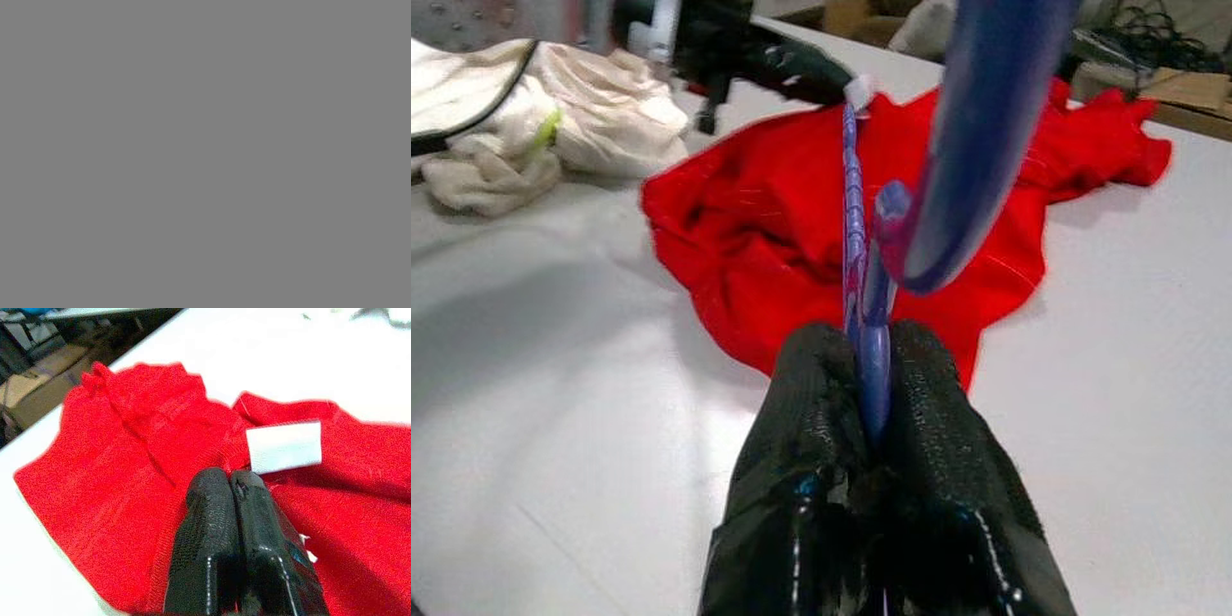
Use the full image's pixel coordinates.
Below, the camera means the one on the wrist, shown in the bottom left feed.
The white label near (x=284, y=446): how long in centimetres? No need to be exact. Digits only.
3

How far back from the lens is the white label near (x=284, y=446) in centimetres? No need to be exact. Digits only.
10

